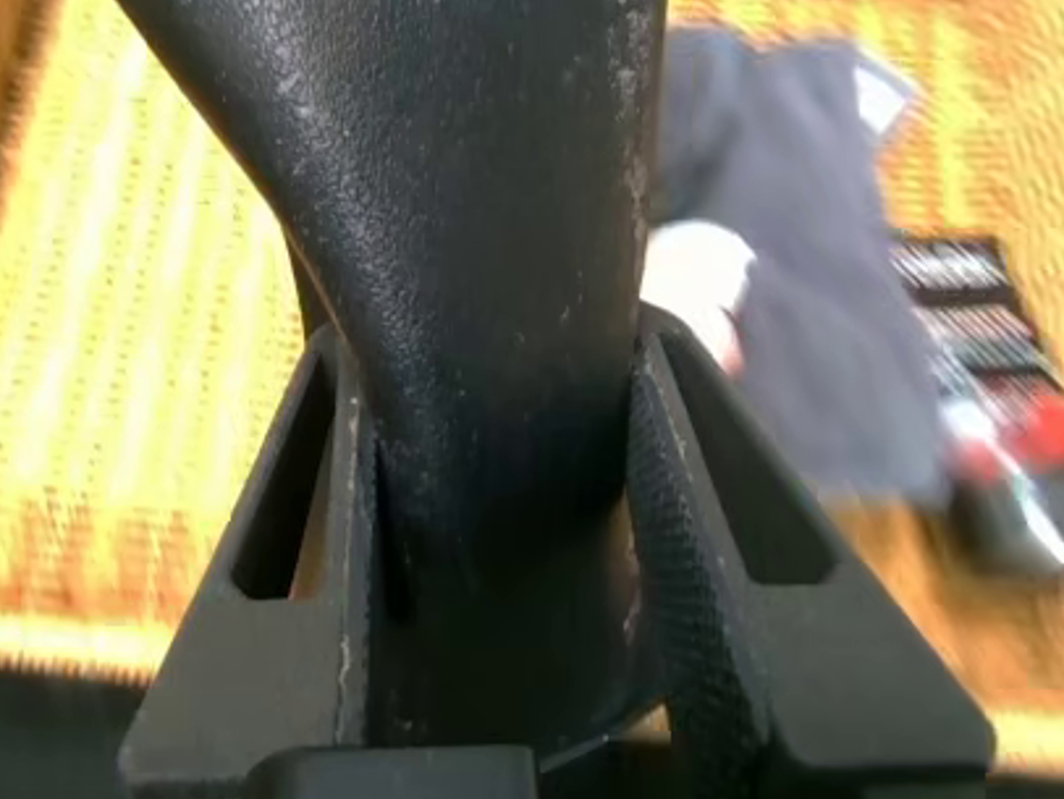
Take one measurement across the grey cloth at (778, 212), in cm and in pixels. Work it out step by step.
True size ≈ 15.8 cm
Edges: (739, 37), (842, 497)
Size in the image = √((842 - 739)² + (497 - 37)²) = 471 px
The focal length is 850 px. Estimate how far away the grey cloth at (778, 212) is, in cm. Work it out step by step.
Distance from the camera = focal length × true size / size in the image = 850 × 15.8 / 471 = 28.5 cm
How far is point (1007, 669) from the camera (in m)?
0.270
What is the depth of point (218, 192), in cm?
30.6
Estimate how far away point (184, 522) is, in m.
0.272
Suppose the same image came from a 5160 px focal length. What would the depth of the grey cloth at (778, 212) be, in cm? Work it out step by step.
Distance from the camera = focal length × true size / size in the image = 5160 × 15.8 / 471 = 173.1 cm
